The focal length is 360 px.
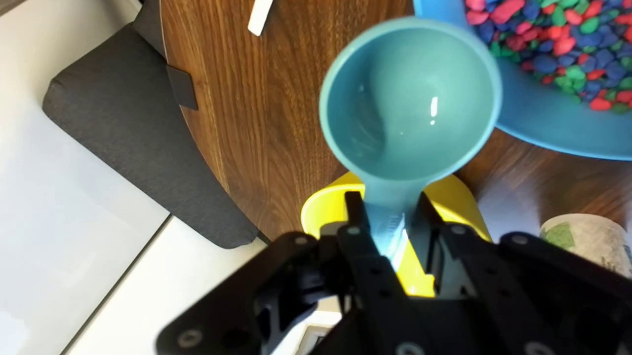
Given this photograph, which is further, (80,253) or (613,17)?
(80,253)

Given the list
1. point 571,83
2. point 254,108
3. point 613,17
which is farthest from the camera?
point 254,108

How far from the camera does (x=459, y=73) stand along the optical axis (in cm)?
12.8

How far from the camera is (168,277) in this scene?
67.38 inches

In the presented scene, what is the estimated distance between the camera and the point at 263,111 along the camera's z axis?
35.3 cm

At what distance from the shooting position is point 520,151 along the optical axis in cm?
27.6

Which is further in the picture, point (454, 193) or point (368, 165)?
point (454, 193)

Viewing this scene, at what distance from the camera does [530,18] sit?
202mm

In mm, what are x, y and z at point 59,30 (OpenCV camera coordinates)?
(-1053, -604, 1469)

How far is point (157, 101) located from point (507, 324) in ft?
4.910

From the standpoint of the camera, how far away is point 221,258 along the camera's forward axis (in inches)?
74.51

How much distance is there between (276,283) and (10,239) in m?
1.637

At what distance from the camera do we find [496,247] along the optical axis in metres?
0.125

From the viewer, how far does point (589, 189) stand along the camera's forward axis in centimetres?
27.7

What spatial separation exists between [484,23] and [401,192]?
0.134m

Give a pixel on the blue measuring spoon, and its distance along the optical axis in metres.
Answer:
[410, 103], 0.146 metres

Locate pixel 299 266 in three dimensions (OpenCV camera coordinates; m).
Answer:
(-0.006, 0.027, 0.111)
